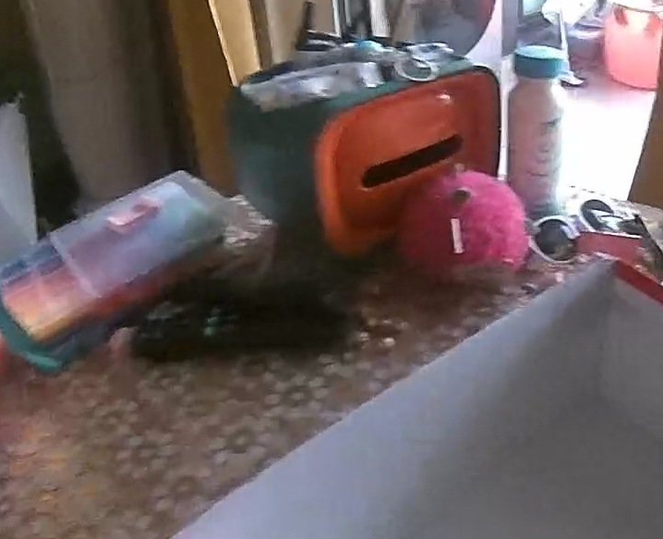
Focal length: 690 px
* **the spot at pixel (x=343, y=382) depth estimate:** 47cm
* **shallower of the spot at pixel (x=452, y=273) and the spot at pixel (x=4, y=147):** the spot at pixel (x=452, y=273)
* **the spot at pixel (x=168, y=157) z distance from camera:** 176cm
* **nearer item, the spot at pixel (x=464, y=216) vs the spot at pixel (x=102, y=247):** the spot at pixel (x=464, y=216)
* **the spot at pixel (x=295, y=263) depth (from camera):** 58cm
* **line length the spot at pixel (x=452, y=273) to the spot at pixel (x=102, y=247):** 30cm
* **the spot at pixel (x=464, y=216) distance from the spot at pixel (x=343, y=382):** 15cm
